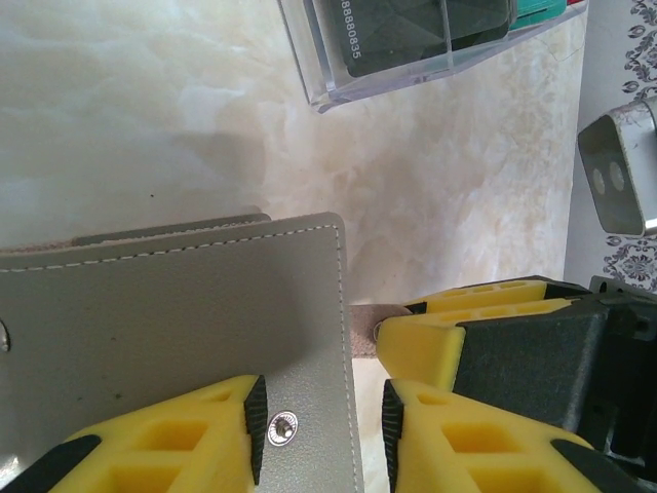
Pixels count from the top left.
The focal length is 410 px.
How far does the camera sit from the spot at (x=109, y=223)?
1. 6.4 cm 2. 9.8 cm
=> 2. 9.8 cm
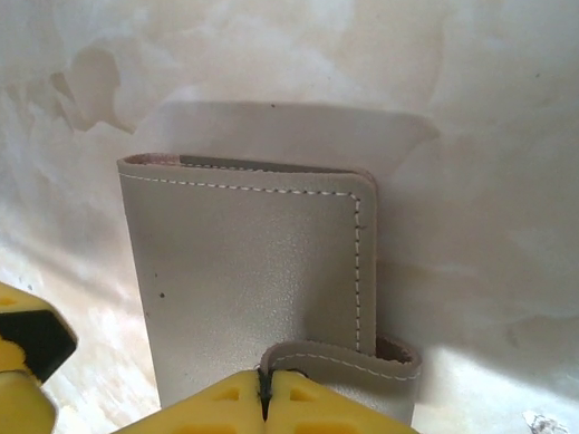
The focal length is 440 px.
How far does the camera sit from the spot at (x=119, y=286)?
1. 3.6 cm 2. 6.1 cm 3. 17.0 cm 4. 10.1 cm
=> 3. 17.0 cm
